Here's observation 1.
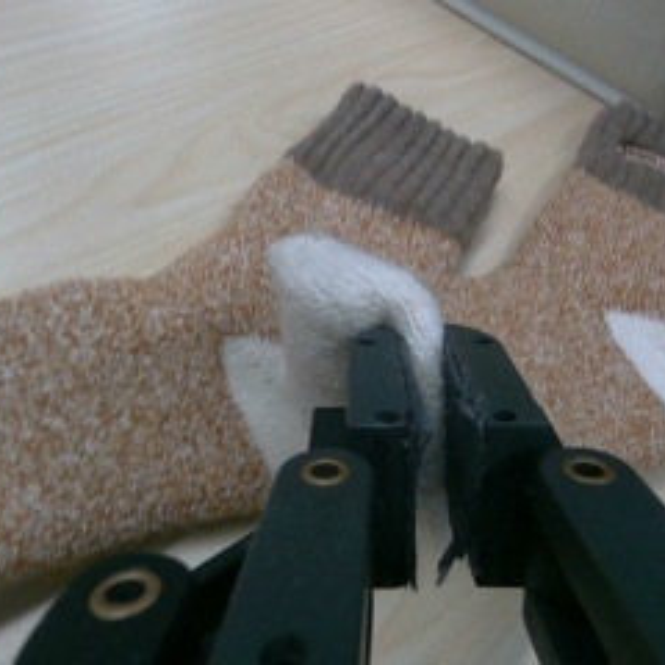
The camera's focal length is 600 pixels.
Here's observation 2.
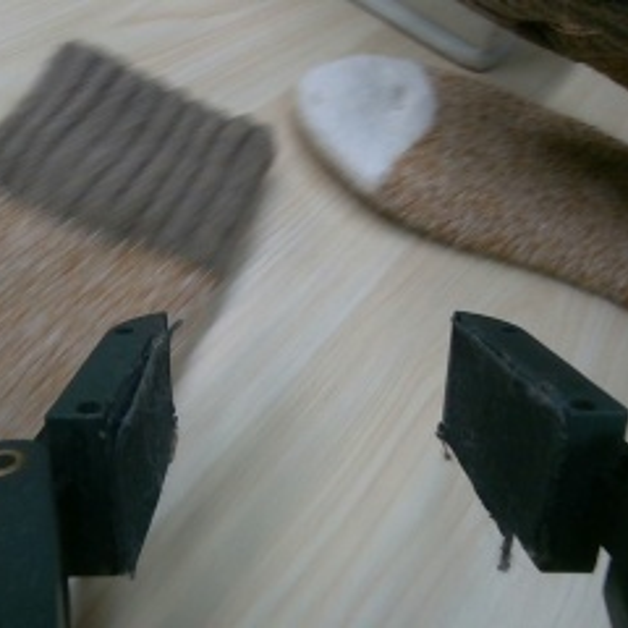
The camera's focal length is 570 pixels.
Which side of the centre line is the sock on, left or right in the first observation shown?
Right
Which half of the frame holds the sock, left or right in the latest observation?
Left
